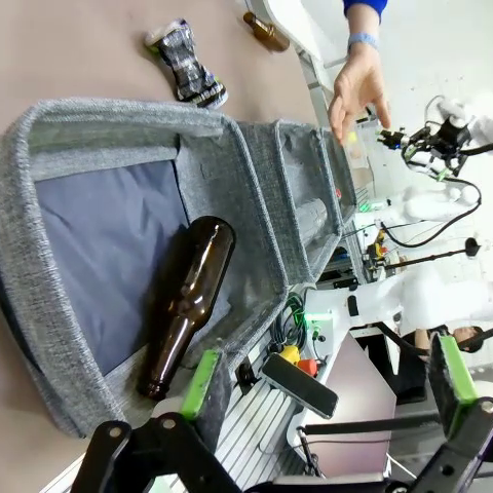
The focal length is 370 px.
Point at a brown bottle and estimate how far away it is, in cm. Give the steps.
Pixel: (178, 317)
Endpoints: (166, 300), (209, 319)
Apparent span = sqrt((209 - 166)^2 + (319 - 300)^2) = 47 px
True span: about 4.3 cm
Depth = focal length * true span / apparent span = 370 * 4.3 / 47 = 33.9 cm
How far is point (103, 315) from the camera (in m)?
0.284
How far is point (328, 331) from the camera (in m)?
1.041
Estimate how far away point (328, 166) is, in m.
0.705
